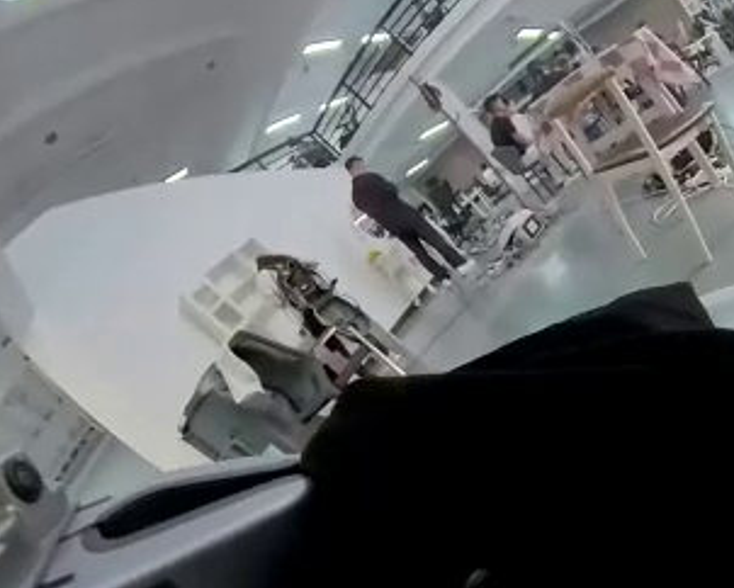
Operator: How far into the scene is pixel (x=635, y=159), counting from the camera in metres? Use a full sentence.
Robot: Measured from the camera, pixel (x=635, y=159) is 0.94 m away.
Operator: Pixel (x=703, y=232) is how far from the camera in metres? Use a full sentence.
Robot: The range from the camera to pixel (x=703, y=232) is 1.01 m.
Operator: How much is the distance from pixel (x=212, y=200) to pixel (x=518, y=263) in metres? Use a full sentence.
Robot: distance from pixel (x=212, y=200) to pixel (x=518, y=263) is roughly 3.23 m
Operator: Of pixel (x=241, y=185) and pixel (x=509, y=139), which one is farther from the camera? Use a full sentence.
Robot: Between pixel (x=241, y=185) and pixel (x=509, y=139), the one that lies farther from the camera is pixel (x=241, y=185).
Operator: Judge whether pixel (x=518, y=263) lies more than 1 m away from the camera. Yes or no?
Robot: yes
